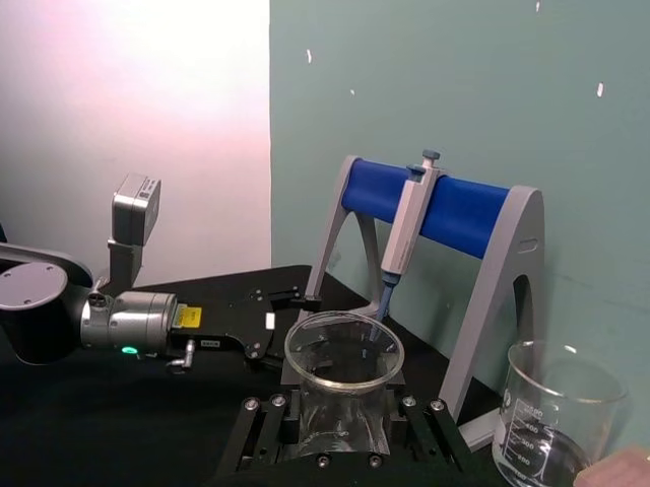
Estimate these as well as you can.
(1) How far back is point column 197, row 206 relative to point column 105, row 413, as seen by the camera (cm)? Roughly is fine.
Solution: Around 62 centimeters.
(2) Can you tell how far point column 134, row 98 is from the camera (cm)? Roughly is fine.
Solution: Around 93 centimeters.
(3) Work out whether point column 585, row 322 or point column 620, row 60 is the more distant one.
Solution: Point column 585, row 322.
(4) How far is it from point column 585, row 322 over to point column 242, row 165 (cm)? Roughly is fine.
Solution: Around 88 centimeters.
